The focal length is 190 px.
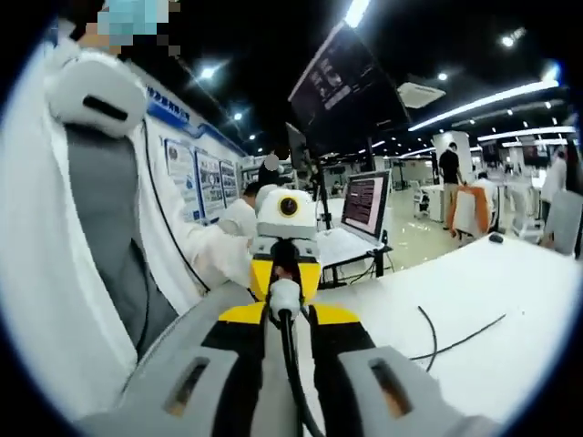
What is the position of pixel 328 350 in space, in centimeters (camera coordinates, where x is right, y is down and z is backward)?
(1.5, 5.3, -6.3)

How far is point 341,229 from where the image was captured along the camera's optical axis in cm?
84.7

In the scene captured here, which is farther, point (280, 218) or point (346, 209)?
point (346, 209)

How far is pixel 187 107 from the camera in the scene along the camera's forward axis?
7.936ft

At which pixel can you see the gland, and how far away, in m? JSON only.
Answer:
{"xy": [284, 293], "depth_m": 0.121}

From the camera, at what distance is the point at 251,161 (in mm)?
4840

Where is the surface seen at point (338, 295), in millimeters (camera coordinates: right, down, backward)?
(159, 258, -600)

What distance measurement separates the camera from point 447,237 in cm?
236.2

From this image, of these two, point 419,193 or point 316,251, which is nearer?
point 316,251

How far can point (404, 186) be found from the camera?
4760 mm

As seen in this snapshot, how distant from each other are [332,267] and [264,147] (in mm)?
4866

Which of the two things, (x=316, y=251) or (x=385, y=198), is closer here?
(x=316, y=251)

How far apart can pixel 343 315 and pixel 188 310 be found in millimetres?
250

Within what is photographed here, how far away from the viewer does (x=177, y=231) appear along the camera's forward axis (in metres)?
0.31

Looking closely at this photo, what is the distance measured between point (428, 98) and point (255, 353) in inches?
156.31

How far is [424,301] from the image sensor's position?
426 millimetres

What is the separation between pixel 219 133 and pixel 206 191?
1.57 metres

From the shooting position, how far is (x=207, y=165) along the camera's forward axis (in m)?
2.92

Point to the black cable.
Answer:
[290,364]
